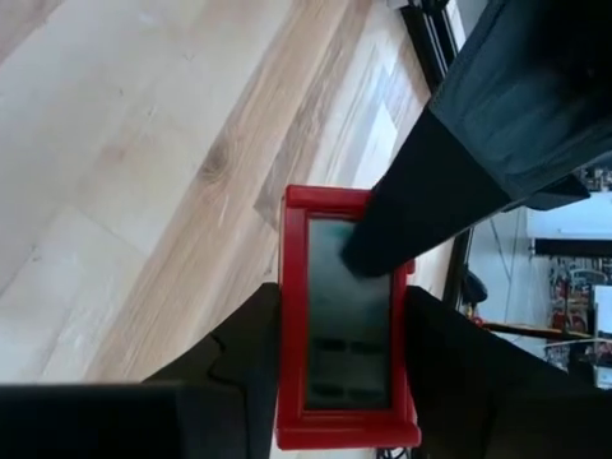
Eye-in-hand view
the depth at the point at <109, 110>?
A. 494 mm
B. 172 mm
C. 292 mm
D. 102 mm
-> B. 172 mm
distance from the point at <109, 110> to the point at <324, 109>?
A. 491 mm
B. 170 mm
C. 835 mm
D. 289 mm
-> B. 170 mm
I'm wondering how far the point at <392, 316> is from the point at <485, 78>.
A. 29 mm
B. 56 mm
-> B. 56 mm
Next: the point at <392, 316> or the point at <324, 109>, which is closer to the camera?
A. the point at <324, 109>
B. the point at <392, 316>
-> B. the point at <392, 316>
